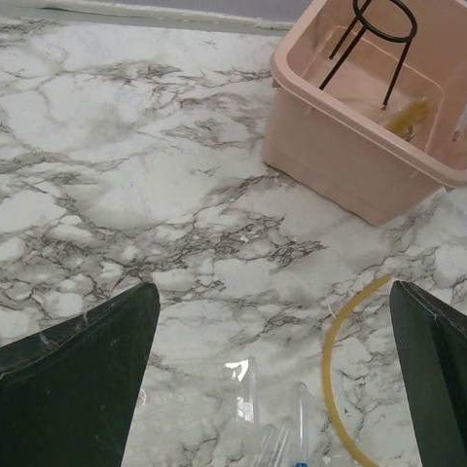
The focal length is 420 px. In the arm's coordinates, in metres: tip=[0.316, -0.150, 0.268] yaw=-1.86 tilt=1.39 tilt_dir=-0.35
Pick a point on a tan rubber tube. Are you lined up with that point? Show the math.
Tan rubber tube: at (328, 383)
Where the gripper would land if it went straight down: (191, 398)
Offset right in the picture ≈ 0.125 m
Offset up in the picture ≈ 0.018 m
Picture right, in the arm's axes = (cos(yaw), sin(yaw)) = (cos(-1.86), sin(-1.86)) = (-0.285, -0.958)
Picture up, in the arm's axes = (-sin(yaw), cos(yaw)) = (0.958, -0.285)
Move = offset right × picture right + offset up × picture up = 0.125 × (-0.285, -0.958) + 0.018 × (0.958, -0.285) = (-0.018, -0.125) m
New position = tip + move = (0.316, -0.150) + (-0.018, -0.125) = (0.298, -0.275) m
Distance to move = √((-0.018)² + (-0.125)²) = 0.126 m
Lined up (within 0.02 m)? 0.126 ≥ 0.02, so no
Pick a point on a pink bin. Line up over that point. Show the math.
Pink bin: at (377, 172)
Where the gripper would land if it went straight down: (191, 398)
Offset right in the picture ≈ 0.144 m
Offset up in the picture ≈ 0.199 m
Picture right, in the arm's axes = (cos(yaw), sin(yaw)) = (cos(-1.86), sin(-1.86)) = (-0.285, -0.958)
Picture up, in the arm's axes = (-sin(yaw), cos(yaw)) = (0.958, -0.285)
Move = offset right × picture right + offset up × picture up = 0.144 × (-0.285, -0.958) + 0.199 × (0.958, -0.285) = (0.150, -0.195) m
New position = tip + move = (0.316, -0.150) + (0.150, -0.195) = (0.466, -0.345) m
Distance to move = √(0.150² + (-0.195)²) = 0.246 m
Lined up before the move (within 0.02 m)? 0.246 ≥ 0.02, so no
